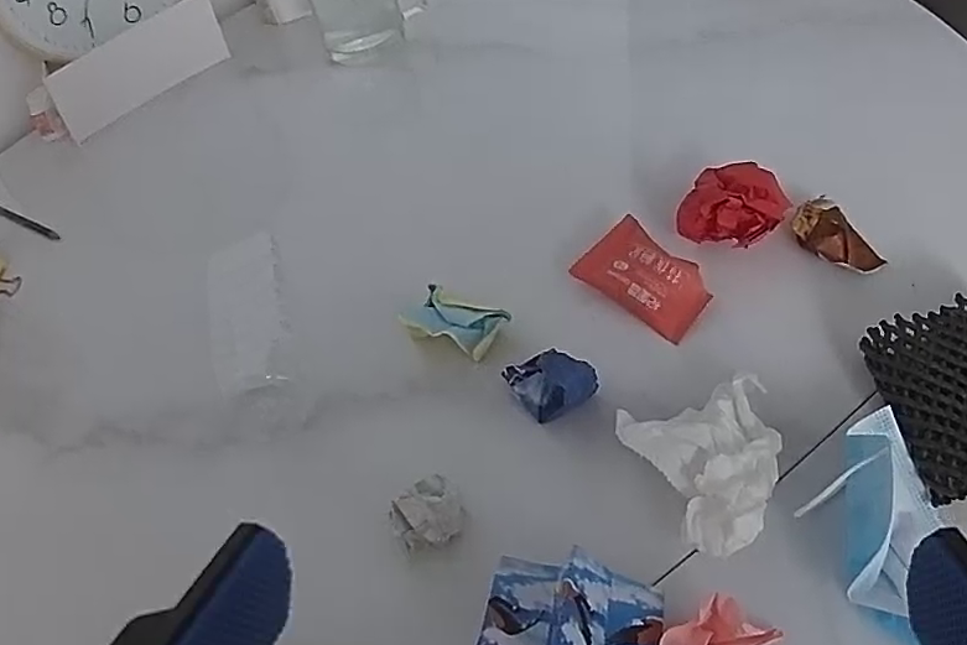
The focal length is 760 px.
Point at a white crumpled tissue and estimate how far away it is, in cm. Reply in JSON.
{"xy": [712, 457], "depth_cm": 37.7}
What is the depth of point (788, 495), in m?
0.39
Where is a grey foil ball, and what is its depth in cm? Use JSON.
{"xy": [427, 511], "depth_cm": 36.9}
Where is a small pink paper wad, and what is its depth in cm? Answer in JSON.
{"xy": [716, 635], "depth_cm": 32.6}
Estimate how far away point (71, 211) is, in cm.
57.4
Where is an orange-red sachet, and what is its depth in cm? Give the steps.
Location: (640, 274)
Edge pixels: (596, 241), (700, 317)
Apparent size = sqrt((700 - 596)^2 + (317 - 241)^2) = 129 px
Physical size: about 8.1 cm
Distance = focal length * physical size / apparent size = 760 * 8.1 / 129 = 47.7 cm
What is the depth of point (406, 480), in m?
0.40
